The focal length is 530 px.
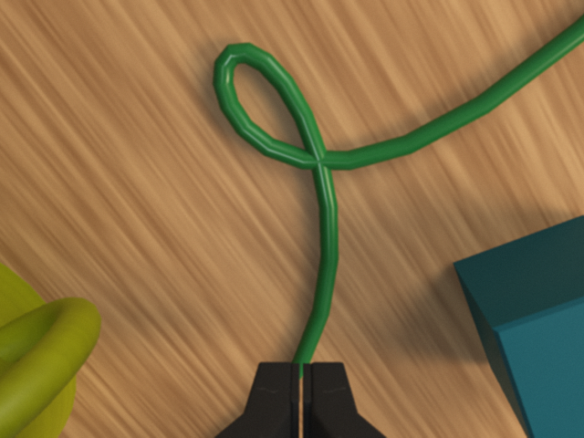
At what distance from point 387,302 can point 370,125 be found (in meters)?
0.053

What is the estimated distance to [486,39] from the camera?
0.435ft

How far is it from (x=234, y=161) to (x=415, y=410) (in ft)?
0.321

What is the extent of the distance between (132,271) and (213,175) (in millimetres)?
38

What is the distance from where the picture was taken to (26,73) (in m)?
0.141

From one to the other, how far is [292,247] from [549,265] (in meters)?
0.068

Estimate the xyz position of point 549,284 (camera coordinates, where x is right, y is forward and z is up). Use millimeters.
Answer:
(61, 123, -15)

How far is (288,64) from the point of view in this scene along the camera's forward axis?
0.449 feet

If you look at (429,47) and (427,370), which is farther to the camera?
(427,370)

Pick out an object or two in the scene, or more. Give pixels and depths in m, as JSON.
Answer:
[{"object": "block", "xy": [576, 330], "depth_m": 0.116}]

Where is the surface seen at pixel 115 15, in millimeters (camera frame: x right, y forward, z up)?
(-44, 135, 51)

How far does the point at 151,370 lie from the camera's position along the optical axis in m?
0.169

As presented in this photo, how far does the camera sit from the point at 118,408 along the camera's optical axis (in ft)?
0.571

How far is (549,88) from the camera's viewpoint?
0.445ft

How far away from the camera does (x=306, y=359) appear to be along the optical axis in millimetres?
159

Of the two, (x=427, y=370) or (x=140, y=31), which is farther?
(x=427, y=370)

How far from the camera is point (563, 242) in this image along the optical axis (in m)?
0.137
